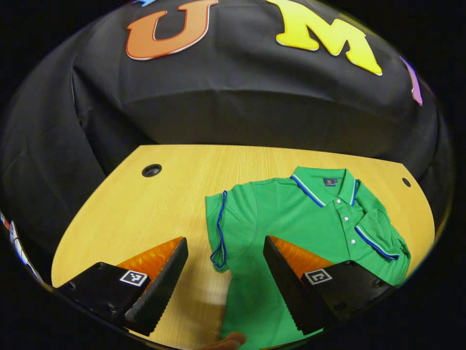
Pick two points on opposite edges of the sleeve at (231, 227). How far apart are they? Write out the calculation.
Actual span ≈ 7.4 cm
Endpoints: (207, 230), (256, 225)
Span in the image = sqrt((256 - 207)^2 + (230 - 225)^2) = 49 px
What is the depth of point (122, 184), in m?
0.30
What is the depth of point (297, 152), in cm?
39.1
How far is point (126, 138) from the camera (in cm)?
43.2
